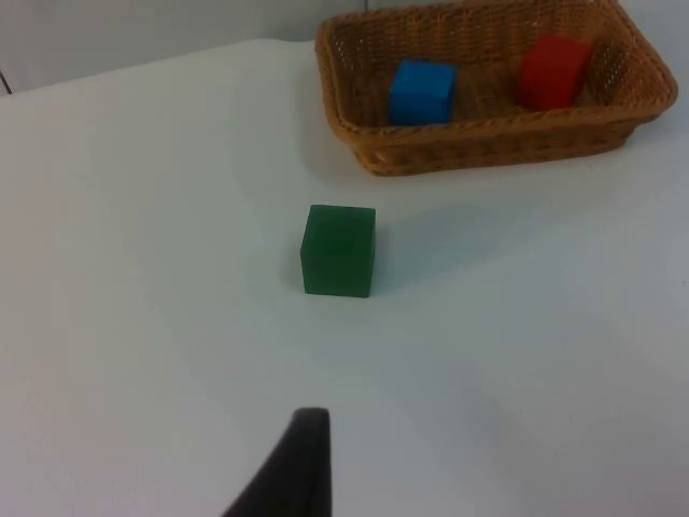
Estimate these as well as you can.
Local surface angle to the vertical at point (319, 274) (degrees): 1°
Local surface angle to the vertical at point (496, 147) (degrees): 17°
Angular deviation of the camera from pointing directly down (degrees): 41°
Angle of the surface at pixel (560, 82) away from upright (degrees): 0°
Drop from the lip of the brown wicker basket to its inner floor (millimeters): 54 millimetres
